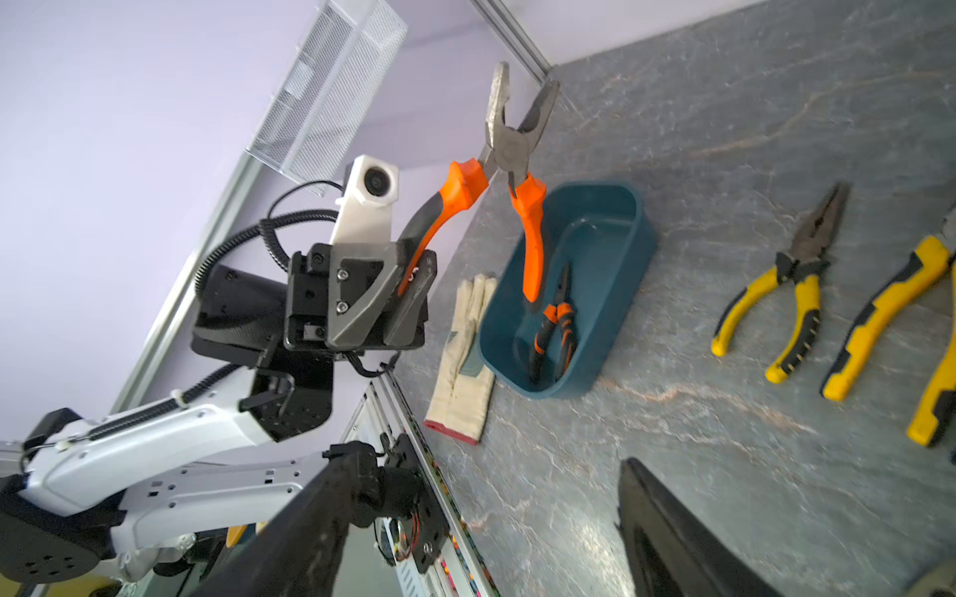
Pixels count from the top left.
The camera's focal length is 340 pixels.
So is the pliers located at (801, 264) left of the fingers, or right of them? Tell me briefly.
=> Right, I think.
On which side, left or right, of the fingers is the dark teal storage box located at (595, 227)? Tell me briefly.
=> right
How far does the arm still need to advance before the fingertips are even with the pliers located at (801, 264)? Measure in cm. Tell me briefly.
=> 18.8 centimetres along the approach axis.
Report the distance the dark teal storage box lies ahead of the fingertips along the gripper's heading. Measure in cm. Tell me briefly.
=> 37.7 centimetres along the approach axis.
